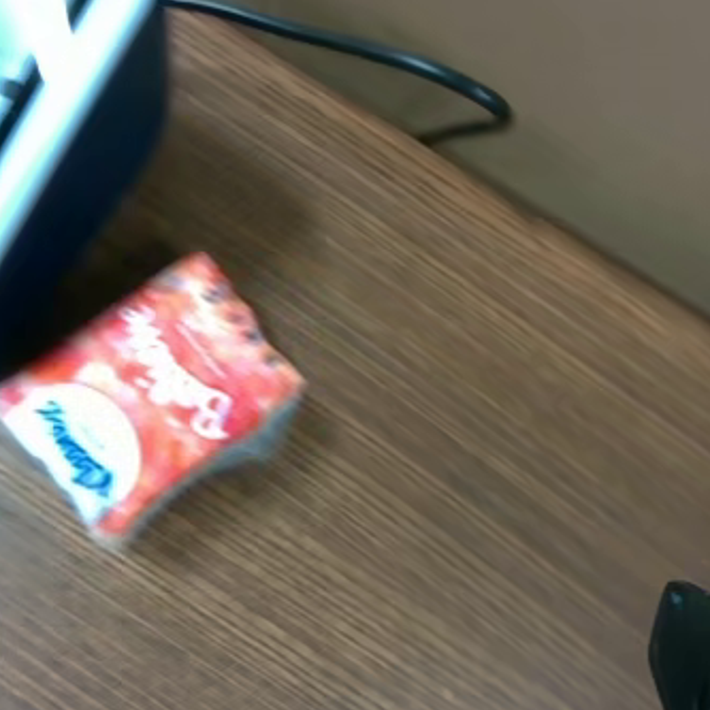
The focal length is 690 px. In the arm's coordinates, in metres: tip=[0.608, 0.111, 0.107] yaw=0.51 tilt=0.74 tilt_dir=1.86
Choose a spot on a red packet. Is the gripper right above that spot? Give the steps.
Red packet: at (146, 397)
Spot straight below the gripper: (245, 588)
Error right in the picture ~ -0.030 m
Error up in the picture ~ 0.048 m
Picture right, in the arm's axes = (cos(yaw), sin(yaw)) = (cos(0.51), sin(0.51)) = (0.873, 0.488)
Picture up, in the arm's axes = (-sin(yaw), cos(yaw)) = (-0.488, 0.873)
Move = error right * picture right + error up * picture up = -0.030 * (0.873, 0.488) + 0.048 * (-0.488, 0.873) = (-0.050, 0.027) m
Target = tip + move = (0.608, 0.111) + (-0.050, 0.027) = (0.558, 0.138) m
Distance to move = sqrt((-0.050)**2 + 0.027**2) = 0.057 m
Lined up (within 0.02 m)? 0.057 >= 0.02, so no
